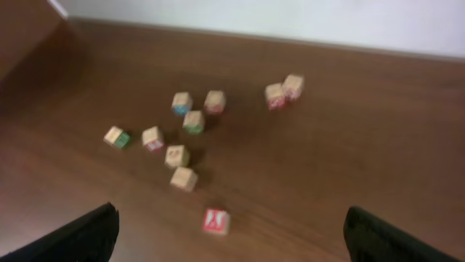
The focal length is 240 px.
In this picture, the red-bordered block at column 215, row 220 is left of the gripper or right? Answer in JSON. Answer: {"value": "left"}
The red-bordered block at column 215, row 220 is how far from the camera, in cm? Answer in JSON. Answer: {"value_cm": 35.1}
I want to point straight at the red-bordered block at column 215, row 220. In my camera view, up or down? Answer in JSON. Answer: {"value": "down"}
